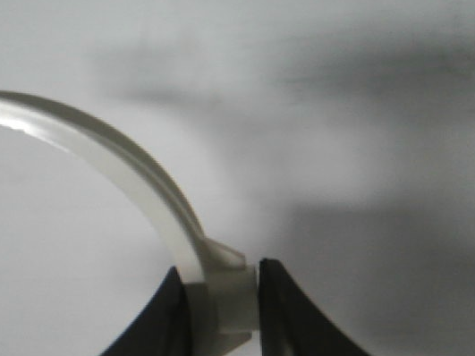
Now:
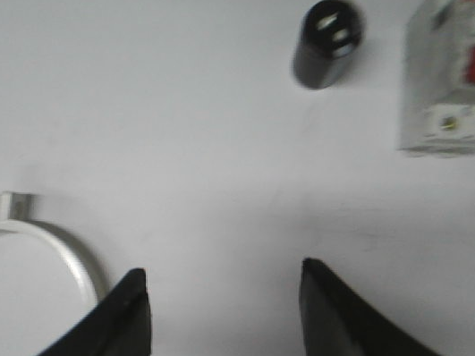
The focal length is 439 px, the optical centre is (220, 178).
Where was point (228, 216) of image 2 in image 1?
[86, 80]
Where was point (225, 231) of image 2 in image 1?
[86, 103]
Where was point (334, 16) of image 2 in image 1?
out of view
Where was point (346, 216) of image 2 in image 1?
[252, 55]
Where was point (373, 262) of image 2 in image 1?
[296, 120]
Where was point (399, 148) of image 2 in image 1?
out of view
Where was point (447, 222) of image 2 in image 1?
[411, 40]
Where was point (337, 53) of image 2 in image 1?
out of view
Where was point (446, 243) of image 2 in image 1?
[409, 76]
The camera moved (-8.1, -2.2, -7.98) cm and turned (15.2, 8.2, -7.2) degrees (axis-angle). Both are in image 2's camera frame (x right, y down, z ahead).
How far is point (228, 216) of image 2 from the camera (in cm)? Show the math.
Match in image 1: (86, 80)
Lens distortion: small
With the camera's turn undone = (86, 80) rotated by (-15.2, -8.2, 7.2) degrees = (25, 176)
Shift in x = 25 - 228 = -203 px
Pixels from centre = 25 - 220 = -195 px
Depth = (focal length × move right - pixels from centre × move ahead) / shift = (439 × (-8.1) - (-195) × (-7.98)) / (-203) = (-3555.9 - 1556.1) / (-203) = -5112 / (-203) = 25.2 cm
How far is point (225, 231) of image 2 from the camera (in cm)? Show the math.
Match in image 1: (86, 103)
Lens distortion: small
With the camera's turn undone = (86, 103) rotated by (-15.2, -8.2, 7.2) degrees = (20, 198)
Shift in x = 20 - 225 = -205 px
Pixels from centre = 20 - 220 = -200 px
Depth = (focal length × move right - pixels from centre × move ahead) / shift = (439 × (-8.1) - (-200) × (-7.98)) / (-205) = (-3555.9 - 1596) / (-205) = -5151.9 / (-205) = 25.1 cm
